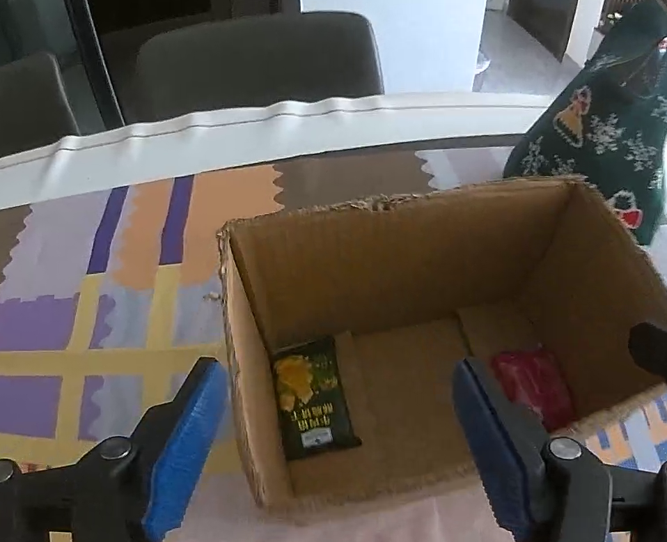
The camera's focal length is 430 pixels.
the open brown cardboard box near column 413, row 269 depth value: 11.0 in
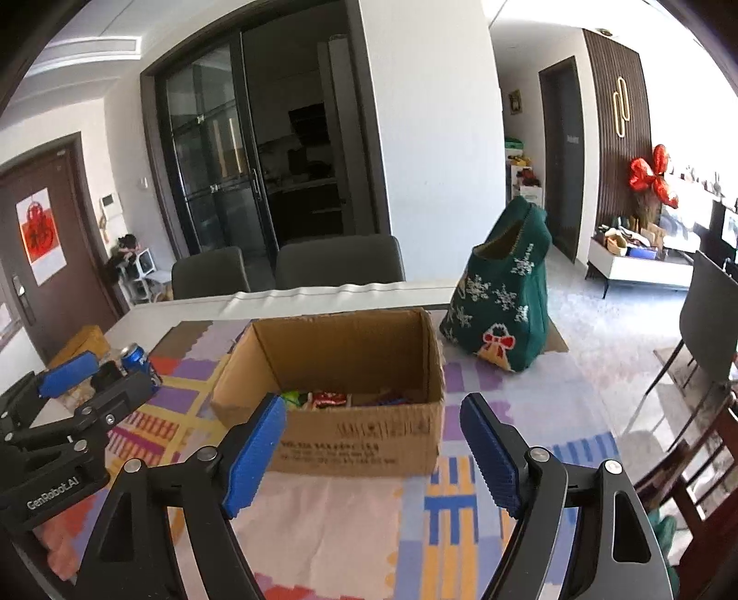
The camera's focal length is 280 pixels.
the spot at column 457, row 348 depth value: 19.0 in
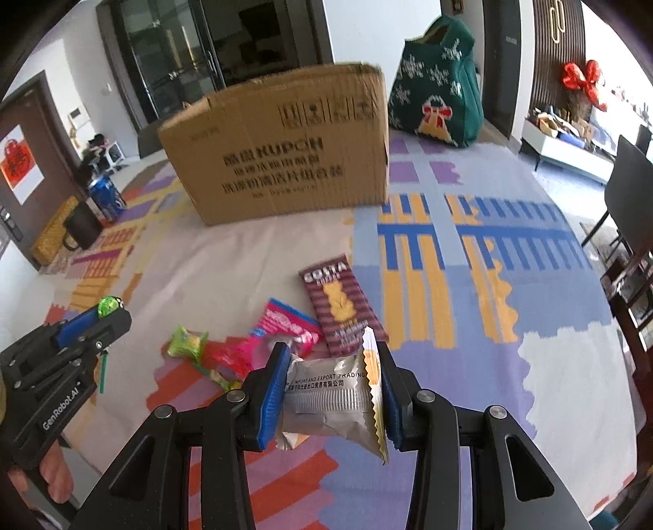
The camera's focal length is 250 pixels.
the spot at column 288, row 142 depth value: 8.0 in
